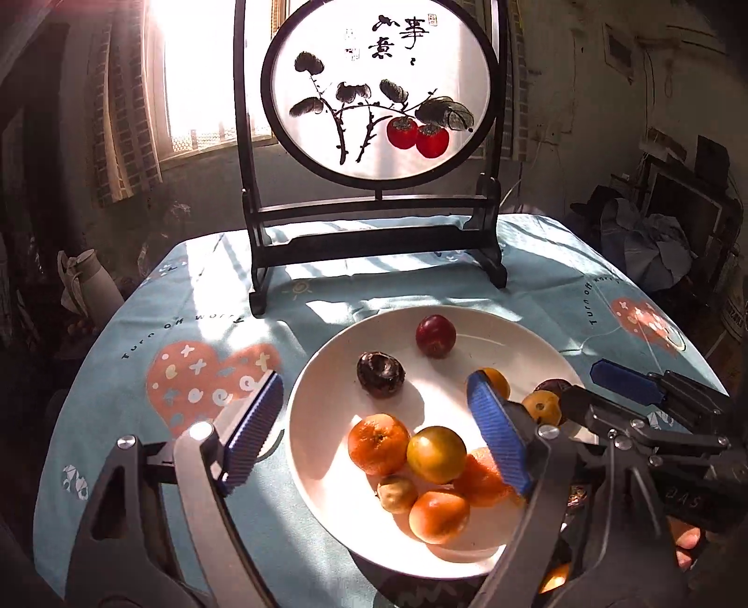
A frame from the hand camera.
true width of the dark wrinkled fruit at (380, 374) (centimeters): 4.3
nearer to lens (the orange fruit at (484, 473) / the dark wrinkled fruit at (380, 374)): orange fruit
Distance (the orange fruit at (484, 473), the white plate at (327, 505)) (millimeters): 104
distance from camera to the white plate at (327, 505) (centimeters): 14.8
